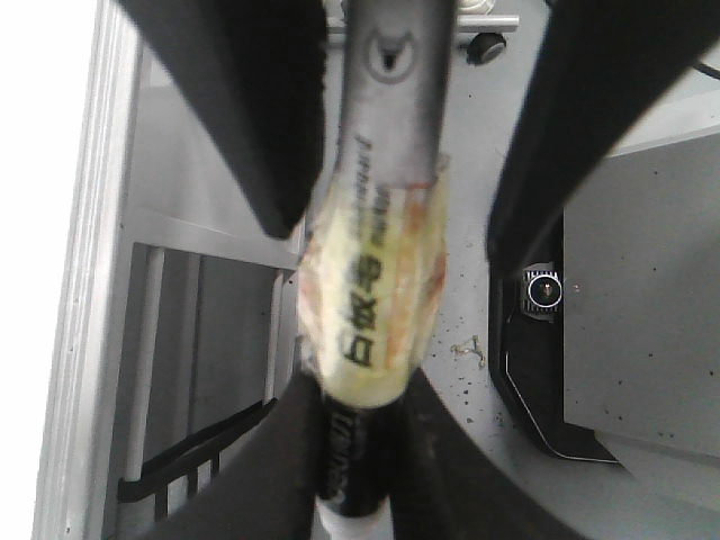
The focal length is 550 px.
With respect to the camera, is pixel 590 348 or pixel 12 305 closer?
pixel 12 305

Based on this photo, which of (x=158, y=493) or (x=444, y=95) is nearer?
(x=444, y=95)

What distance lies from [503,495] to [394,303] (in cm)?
3.0

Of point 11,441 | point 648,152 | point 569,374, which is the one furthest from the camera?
point 569,374

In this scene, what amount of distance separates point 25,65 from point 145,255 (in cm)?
13.6

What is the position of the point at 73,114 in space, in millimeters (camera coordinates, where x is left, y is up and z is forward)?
(113, 52, 220)

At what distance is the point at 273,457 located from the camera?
0.253ft

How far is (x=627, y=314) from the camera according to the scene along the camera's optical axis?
0.63 meters

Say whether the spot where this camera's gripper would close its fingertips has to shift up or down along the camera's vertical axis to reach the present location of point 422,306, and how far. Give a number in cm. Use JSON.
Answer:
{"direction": "up", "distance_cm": 2.4}

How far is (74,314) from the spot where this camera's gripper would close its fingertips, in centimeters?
15.1

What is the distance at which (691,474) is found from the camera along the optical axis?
652 mm

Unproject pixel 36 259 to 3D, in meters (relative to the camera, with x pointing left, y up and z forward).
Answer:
(0.122, -0.004, 0.211)

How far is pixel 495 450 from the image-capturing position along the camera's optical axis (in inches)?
37.86

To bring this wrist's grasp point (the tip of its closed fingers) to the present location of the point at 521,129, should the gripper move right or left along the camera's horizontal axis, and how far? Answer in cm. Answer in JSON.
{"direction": "right", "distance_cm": 1.9}

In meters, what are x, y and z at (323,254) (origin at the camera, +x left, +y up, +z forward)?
(0.006, -0.001, 0.086)

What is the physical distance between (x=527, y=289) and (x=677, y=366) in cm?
28.8

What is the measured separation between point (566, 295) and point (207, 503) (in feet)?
2.57

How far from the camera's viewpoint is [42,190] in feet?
0.70

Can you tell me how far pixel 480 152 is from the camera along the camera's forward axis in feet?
3.34

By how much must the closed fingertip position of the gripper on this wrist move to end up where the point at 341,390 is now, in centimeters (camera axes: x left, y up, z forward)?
(0.3, 1.0, -2.6)

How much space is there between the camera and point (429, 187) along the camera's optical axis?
0.08m

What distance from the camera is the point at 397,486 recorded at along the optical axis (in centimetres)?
9.5

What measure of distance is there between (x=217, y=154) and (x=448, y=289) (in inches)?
25.46

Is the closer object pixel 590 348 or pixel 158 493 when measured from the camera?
pixel 158 493

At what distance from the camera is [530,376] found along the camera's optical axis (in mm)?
849

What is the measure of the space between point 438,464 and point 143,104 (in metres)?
0.22

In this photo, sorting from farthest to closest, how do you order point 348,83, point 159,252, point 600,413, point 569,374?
point 569,374 → point 600,413 → point 159,252 → point 348,83
